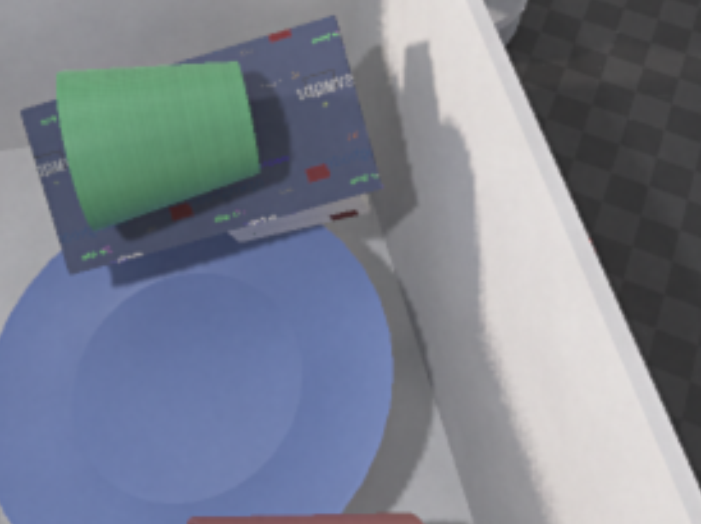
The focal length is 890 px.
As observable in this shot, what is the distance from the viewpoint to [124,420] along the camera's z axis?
46.9 cm

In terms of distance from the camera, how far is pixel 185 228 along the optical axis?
433 millimetres

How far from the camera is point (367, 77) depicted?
558 millimetres

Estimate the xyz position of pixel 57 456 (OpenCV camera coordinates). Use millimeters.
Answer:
(-156, 103, 461)

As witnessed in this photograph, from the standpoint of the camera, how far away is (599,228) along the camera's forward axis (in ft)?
1.996

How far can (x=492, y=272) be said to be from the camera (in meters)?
0.412

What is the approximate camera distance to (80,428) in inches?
18.55

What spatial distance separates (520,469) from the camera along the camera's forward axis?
1.377 ft

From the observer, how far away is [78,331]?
49.5 cm

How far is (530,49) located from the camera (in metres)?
0.679
